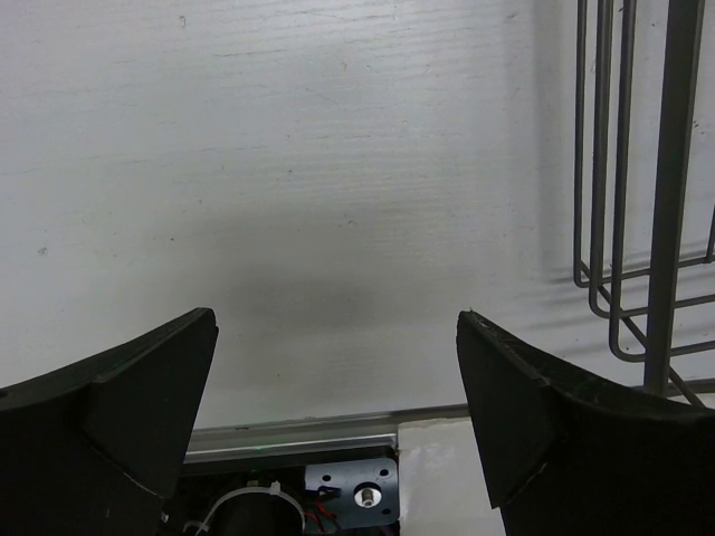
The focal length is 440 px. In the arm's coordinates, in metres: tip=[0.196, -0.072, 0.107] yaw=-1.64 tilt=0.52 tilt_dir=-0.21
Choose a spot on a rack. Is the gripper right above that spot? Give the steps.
Rack: at (684, 30)
Going straight down, the gripper lands at: (326, 237)
Offset right in the image ≈ 0.090 m
Offset up in the image ≈ 0.086 m
Image right, in the arm's axes = (cos(yaw), sin(yaw)) = (cos(-1.64), sin(-1.64)) = (-0.069, -0.998)
Image up, in the arm's axes = (-sin(yaw), cos(yaw)) = (0.998, -0.069)
Move = offset right × image right + offset up × image up = 0.090 × (-0.069, -0.998) + 0.086 × (0.998, -0.069) = (0.080, -0.096) m
New position = tip + move = (0.196, -0.072) + (0.080, -0.096) = (0.276, -0.168) m
Distance to move = √(0.080² + (-0.096)²) = 0.125 m
Lined up (within 0.02 m)? 0.125 ≥ 0.02, so no
